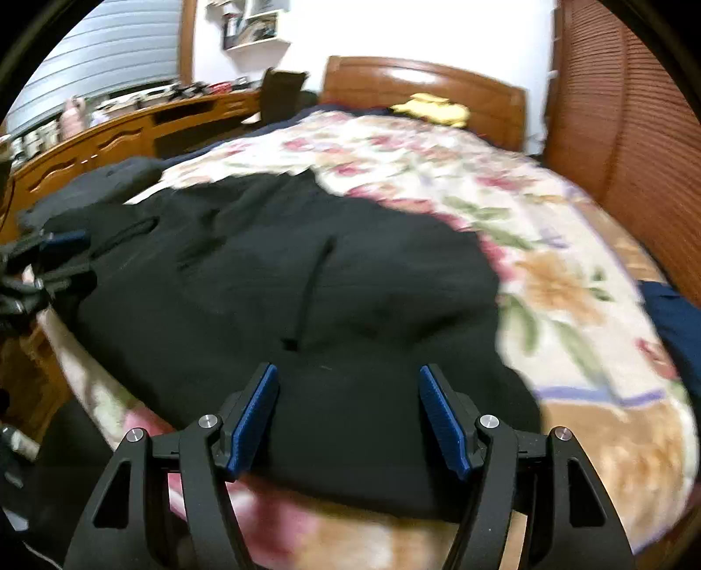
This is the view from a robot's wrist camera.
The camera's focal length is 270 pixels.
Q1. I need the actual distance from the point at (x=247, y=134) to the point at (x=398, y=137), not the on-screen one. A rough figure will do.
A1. 27 in

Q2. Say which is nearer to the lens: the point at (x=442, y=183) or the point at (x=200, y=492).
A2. the point at (x=200, y=492)

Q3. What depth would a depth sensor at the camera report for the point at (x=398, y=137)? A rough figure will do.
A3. 44 in

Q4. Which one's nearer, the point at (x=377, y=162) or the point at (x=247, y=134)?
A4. the point at (x=377, y=162)

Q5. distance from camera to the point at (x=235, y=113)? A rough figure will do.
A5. 58 in

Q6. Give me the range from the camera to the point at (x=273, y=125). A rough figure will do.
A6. 48 in

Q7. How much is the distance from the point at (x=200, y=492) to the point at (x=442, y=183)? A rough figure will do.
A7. 28 in

